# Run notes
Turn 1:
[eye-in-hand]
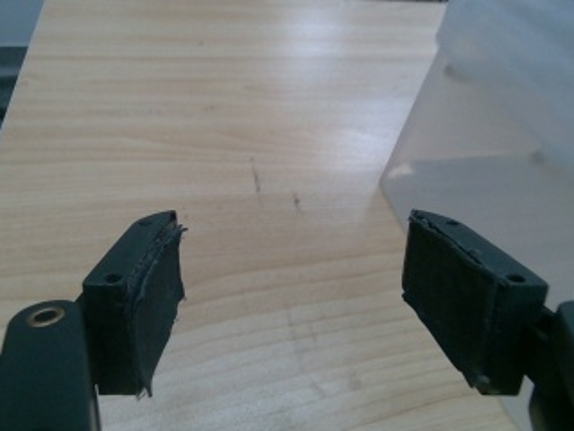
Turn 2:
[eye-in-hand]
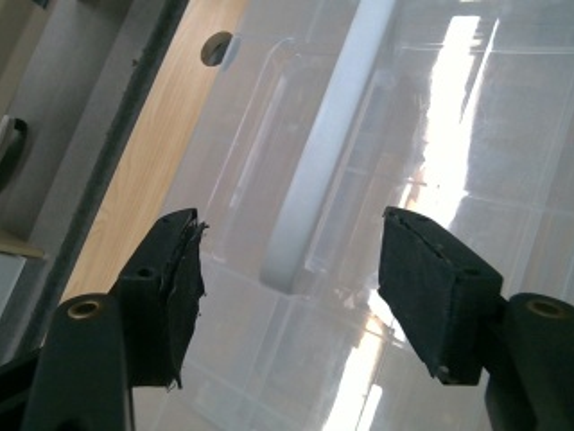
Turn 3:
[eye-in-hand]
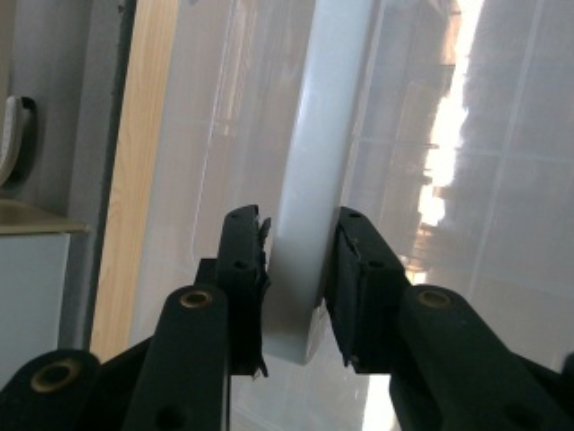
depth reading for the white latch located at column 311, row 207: 8.9 centimeters.
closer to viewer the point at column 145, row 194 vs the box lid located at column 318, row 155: The box lid located at column 318, row 155.
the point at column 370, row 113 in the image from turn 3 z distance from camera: 30.8 centimeters.
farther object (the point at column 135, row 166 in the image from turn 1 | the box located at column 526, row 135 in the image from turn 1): The point at column 135, row 166 in the image from turn 1.
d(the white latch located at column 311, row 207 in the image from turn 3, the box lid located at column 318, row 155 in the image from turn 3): 1.2 centimeters.
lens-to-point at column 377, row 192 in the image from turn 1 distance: 24.5 centimeters.
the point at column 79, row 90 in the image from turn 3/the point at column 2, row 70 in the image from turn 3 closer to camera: The point at column 2, row 70 in the image from turn 3.
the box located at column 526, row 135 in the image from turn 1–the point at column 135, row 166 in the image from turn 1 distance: 19.2 centimeters.
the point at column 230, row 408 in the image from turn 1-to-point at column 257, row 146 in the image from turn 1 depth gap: 10.5 centimeters.
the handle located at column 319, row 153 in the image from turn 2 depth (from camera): 13.1 centimeters.
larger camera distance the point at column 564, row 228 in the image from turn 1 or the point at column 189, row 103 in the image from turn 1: The point at column 189, row 103 in the image from turn 1.
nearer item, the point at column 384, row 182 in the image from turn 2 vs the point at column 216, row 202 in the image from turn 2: The point at column 384, row 182 in the image from turn 2.
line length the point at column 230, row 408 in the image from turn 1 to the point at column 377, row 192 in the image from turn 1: 15.1 centimeters.
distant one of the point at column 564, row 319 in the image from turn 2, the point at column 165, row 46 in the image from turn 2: The point at column 165, row 46 in the image from turn 2.
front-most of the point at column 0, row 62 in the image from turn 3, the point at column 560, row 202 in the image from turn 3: The point at column 560, row 202 in the image from turn 3.
